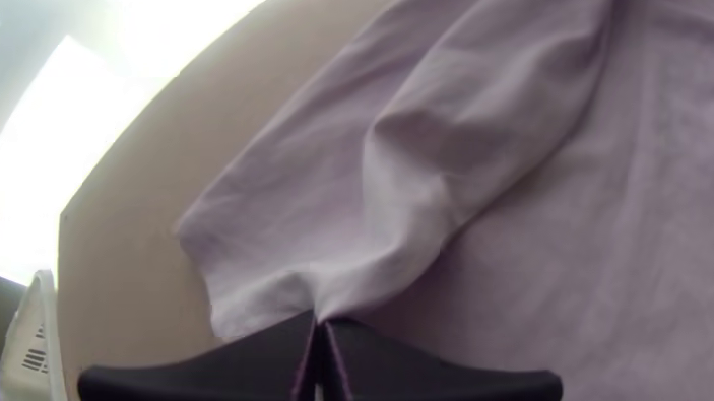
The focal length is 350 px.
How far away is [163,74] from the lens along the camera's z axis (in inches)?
17.35

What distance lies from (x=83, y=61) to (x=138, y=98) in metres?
0.111

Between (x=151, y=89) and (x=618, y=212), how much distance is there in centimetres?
55.7

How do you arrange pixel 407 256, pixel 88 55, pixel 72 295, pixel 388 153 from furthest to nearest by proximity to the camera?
pixel 88 55 > pixel 72 295 > pixel 388 153 > pixel 407 256

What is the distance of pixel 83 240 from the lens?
28.7 centimetres

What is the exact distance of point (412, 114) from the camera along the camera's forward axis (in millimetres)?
148

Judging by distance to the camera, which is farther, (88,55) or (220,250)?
(88,55)

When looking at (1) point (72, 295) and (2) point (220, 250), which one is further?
(1) point (72, 295)

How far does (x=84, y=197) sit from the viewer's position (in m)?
0.323

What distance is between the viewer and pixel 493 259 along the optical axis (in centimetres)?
14.3

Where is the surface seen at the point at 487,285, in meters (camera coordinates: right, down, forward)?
(0.056, 0.035, 0.139)

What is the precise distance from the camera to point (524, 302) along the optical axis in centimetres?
13.0

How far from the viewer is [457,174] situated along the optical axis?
0.466 feet

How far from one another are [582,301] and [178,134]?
0.313 meters

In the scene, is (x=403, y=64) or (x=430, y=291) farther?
(x=403, y=64)

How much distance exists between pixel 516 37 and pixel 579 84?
39 mm

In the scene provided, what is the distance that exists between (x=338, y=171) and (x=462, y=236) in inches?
2.56

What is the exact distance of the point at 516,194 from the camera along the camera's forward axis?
150 mm

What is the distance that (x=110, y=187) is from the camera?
0.983 ft

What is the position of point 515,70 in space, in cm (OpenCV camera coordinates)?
(7.4, -6.1, 14.3)

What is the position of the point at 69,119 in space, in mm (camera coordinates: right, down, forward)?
(-436, -138, 397)

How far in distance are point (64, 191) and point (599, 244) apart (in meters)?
0.698

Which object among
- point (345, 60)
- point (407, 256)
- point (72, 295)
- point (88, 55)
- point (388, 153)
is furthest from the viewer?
point (88, 55)
